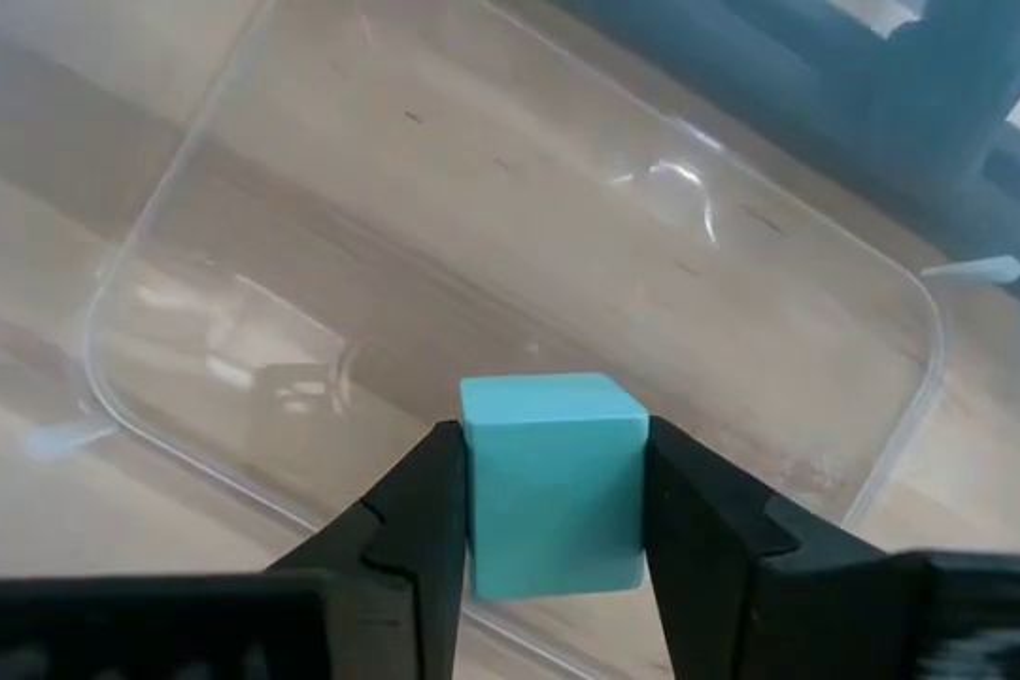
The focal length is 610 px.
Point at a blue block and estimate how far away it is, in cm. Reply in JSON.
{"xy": [556, 425], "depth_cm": 9.6}
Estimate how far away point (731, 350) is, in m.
0.146
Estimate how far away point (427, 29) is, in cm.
13.5
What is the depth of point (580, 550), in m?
0.098
